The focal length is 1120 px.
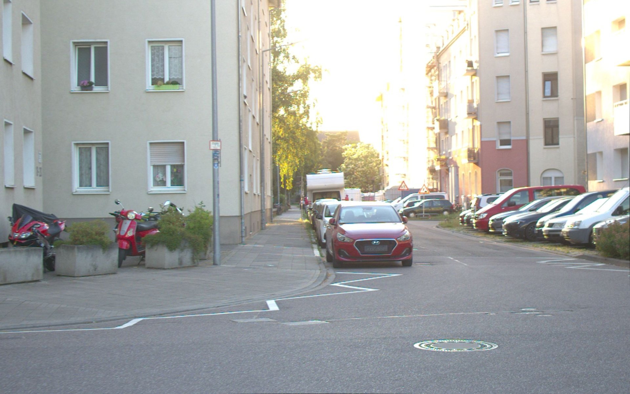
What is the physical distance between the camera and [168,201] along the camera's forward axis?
34388 mm

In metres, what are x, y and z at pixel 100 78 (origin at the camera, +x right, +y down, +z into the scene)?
(-6.56, -3.51, 34.70)

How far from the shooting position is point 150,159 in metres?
34.4

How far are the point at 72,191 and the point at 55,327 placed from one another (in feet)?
63.7

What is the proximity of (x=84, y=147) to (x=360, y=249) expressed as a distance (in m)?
13.0

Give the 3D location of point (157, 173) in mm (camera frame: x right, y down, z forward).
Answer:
(-4755, -599, 34415)

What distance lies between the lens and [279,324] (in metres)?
15.0

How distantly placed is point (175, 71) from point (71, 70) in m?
3.15

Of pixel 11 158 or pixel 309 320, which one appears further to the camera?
pixel 11 158

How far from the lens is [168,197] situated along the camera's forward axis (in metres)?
34.5

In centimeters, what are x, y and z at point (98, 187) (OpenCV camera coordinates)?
(-662, -17, 3477)

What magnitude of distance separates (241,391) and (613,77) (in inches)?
1769

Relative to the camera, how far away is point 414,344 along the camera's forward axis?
11.3 metres

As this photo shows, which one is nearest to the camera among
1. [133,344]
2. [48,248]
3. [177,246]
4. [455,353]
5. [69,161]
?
[455,353]

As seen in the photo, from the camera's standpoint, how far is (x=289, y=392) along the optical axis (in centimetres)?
874

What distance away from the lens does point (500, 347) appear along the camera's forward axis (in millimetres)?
11008

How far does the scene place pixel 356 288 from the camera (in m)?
21.1

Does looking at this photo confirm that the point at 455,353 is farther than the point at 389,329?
No

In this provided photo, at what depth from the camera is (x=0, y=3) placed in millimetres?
22836

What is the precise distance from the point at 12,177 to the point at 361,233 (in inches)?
301

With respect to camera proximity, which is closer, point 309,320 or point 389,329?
point 389,329

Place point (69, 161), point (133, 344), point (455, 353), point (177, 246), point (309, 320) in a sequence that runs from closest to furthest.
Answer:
point (455, 353)
point (133, 344)
point (309, 320)
point (177, 246)
point (69, 161)

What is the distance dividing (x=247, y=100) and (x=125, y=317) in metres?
18.9
